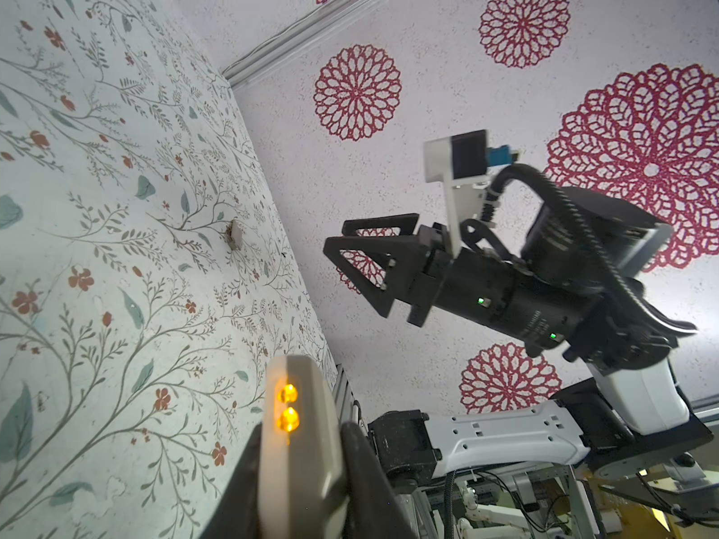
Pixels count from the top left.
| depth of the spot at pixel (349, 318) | 76.5 cm. |
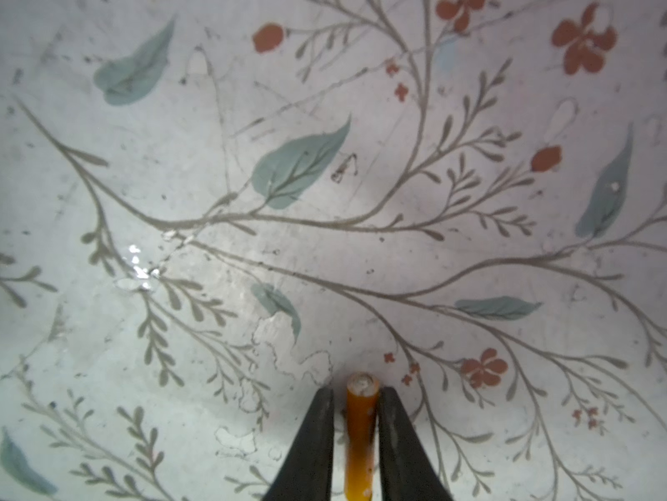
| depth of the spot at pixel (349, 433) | 9.5 cm. |
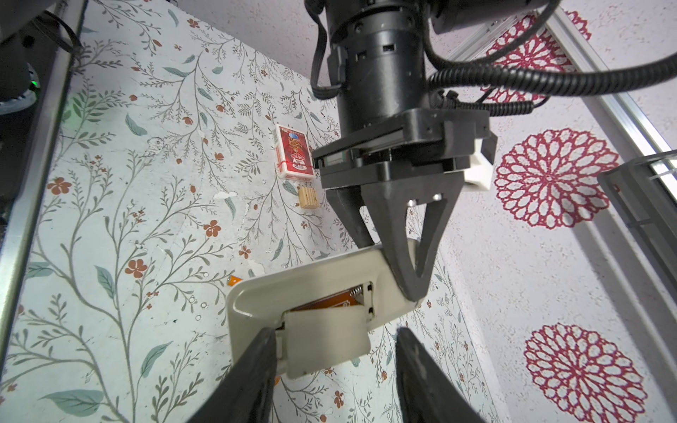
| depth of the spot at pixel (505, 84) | 11.1 cm. |
